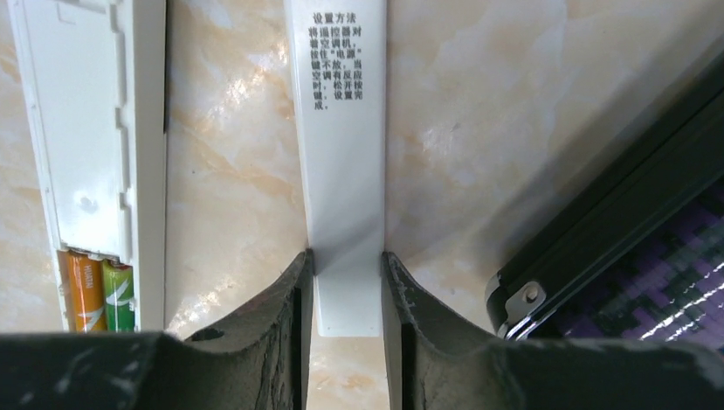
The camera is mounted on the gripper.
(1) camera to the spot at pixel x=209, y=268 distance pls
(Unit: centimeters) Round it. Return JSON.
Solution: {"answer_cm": 15}
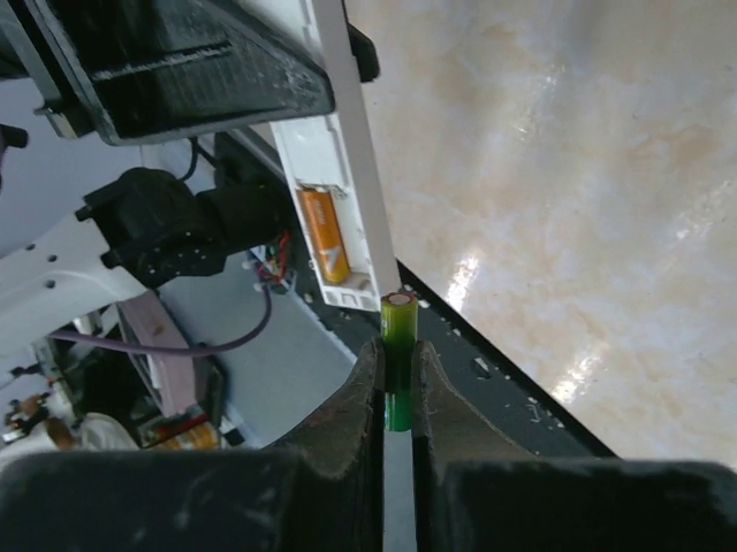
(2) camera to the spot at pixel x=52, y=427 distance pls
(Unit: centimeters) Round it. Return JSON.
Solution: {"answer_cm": 240}
